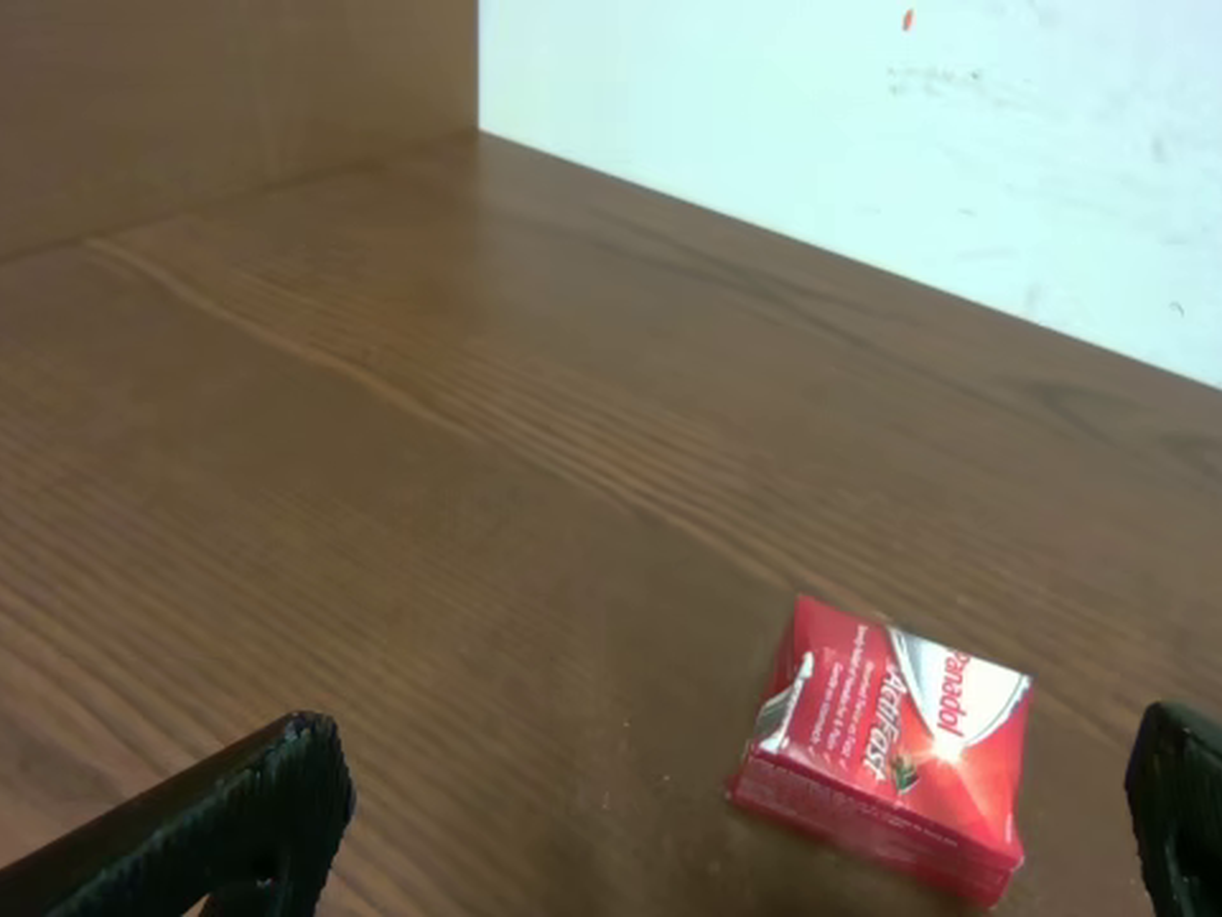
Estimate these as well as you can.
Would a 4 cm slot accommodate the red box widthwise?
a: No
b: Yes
a: No
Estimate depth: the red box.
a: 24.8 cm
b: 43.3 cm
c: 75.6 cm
a: 24.8 cm
